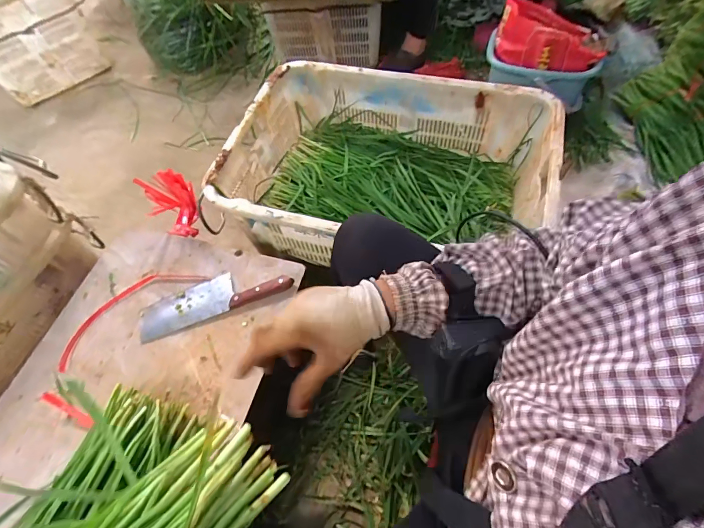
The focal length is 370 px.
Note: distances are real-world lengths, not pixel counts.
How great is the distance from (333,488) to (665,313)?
0.76 m

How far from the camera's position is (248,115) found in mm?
840

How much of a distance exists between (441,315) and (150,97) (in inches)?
55.98

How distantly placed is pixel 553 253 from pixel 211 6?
1.37m

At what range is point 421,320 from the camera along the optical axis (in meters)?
0.36

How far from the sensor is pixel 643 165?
1.12 meters

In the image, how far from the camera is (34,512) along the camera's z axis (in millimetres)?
503

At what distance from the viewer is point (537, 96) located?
0.82 m

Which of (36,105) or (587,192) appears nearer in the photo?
(587,192)

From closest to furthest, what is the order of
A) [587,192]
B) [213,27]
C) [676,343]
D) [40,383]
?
[676,343], [40,383], [587,192], [213,27]

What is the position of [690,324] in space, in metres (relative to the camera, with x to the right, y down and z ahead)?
(0.178, 0.032, 0.195)

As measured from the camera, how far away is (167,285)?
2.317 feet

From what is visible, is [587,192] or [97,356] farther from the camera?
[587,192]

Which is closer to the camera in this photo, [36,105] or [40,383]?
[40,383]

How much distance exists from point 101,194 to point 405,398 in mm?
1226

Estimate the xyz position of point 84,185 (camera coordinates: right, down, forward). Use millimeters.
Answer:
(-919, -272, 1278)

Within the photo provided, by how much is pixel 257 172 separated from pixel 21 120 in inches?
50.79

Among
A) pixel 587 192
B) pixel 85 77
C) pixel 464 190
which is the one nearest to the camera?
pixel 464 190

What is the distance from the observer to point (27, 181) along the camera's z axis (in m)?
0.64

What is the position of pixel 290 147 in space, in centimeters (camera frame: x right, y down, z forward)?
(-15.9, -30.2, 95.8)

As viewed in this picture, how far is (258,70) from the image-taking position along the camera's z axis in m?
1.44

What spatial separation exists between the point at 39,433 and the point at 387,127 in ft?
3.17

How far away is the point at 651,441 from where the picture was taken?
0.20 m
